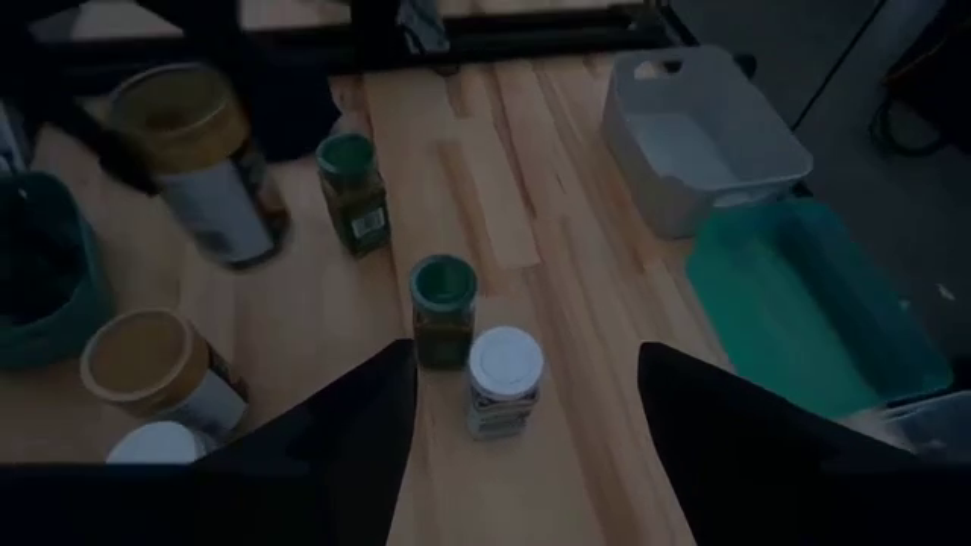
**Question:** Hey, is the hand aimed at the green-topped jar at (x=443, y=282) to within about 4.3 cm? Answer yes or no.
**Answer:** no

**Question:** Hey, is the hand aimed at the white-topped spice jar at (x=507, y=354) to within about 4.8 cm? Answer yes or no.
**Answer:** no

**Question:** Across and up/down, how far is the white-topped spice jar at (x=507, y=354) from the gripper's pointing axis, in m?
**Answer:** Shift 0.001 m right and 0.095 m down.

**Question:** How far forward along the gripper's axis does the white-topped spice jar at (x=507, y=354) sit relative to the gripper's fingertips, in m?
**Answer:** Close to 0.169 m.

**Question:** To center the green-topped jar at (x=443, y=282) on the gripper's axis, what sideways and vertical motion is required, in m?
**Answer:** Go 0.040 m left and 0.064 m down.

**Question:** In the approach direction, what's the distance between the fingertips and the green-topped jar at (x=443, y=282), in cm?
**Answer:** 20.9 cm in the pointing direction.

